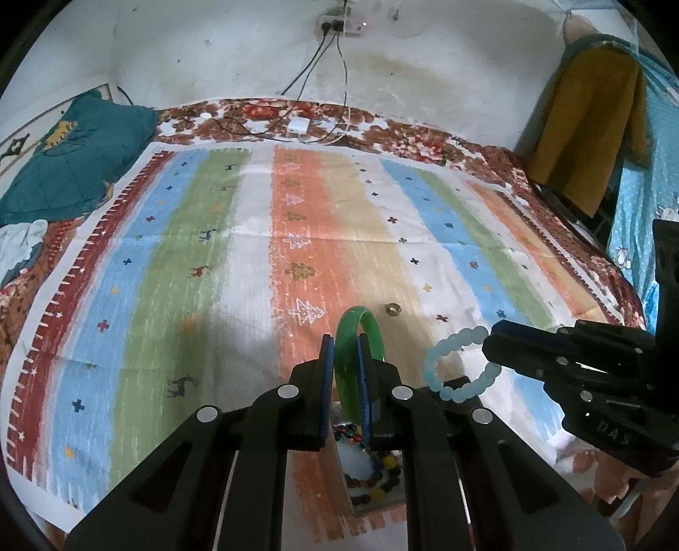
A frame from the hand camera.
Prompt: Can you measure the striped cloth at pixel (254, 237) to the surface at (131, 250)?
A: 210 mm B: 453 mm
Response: A

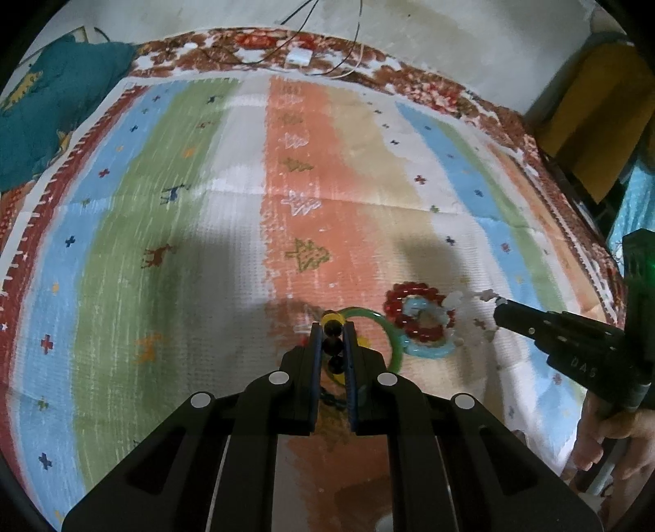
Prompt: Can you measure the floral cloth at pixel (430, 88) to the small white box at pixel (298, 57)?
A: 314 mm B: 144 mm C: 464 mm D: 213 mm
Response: C

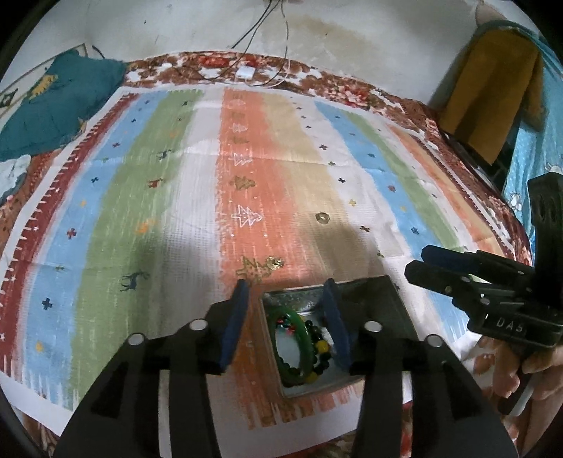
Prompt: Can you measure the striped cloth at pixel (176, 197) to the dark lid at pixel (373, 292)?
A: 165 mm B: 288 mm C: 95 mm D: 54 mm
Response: B

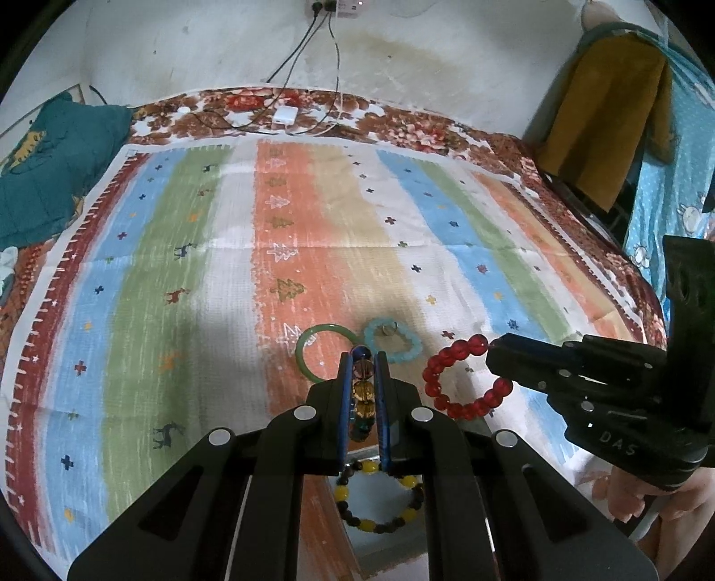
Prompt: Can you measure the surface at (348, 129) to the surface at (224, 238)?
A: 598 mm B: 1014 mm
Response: A

